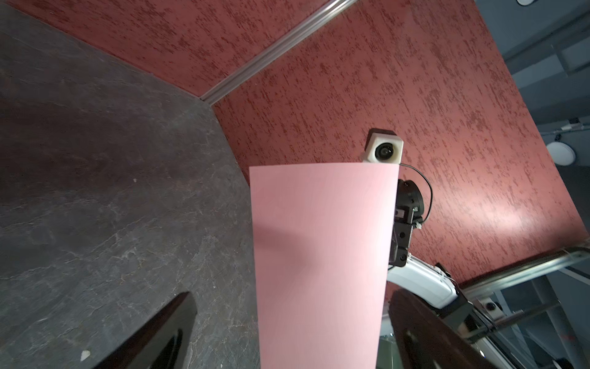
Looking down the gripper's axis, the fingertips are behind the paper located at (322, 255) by 0.017 metres.
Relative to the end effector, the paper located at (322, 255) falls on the right.
